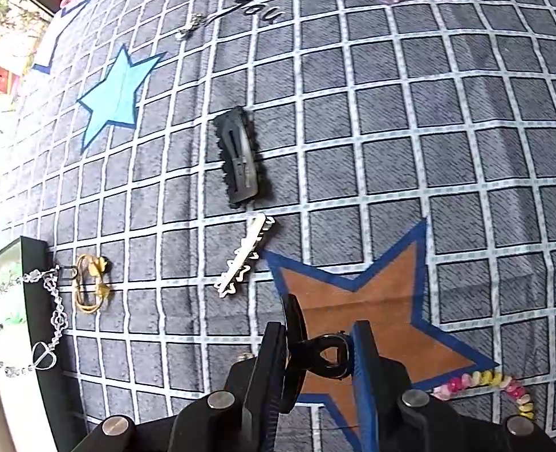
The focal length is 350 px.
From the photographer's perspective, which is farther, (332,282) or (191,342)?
(191,342)

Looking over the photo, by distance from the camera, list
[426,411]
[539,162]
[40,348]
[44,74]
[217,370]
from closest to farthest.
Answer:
[426,411] → [539,162] → [217,370] → [40,348] → [44,74]

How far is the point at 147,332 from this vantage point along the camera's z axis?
257 mm

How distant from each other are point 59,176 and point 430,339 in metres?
0.393

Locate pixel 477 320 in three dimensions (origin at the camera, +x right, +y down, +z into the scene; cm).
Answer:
(11.9, 5.7, 18.1)

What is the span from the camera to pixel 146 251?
0.892 feet

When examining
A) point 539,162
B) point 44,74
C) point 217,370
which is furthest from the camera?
point 44,74

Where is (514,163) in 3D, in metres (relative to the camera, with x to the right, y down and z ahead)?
(0.152, -0.043, 0.188)

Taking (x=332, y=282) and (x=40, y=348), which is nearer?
(x=332, y=282)

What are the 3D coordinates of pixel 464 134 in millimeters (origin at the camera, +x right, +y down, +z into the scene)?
(123, -64, 206)

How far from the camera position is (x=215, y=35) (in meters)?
0.295

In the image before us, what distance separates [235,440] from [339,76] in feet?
0.806

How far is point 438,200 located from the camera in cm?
20.4

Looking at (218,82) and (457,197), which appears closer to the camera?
(457,197)

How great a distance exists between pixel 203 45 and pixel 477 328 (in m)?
0.328

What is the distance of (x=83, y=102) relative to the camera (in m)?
0.353

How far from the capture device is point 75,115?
354 mm

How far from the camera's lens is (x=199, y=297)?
0.807 feet

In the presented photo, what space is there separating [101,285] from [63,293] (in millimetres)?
74

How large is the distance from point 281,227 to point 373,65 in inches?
5.48

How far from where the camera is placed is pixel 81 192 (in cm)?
31.9

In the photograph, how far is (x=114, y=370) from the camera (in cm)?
26.6
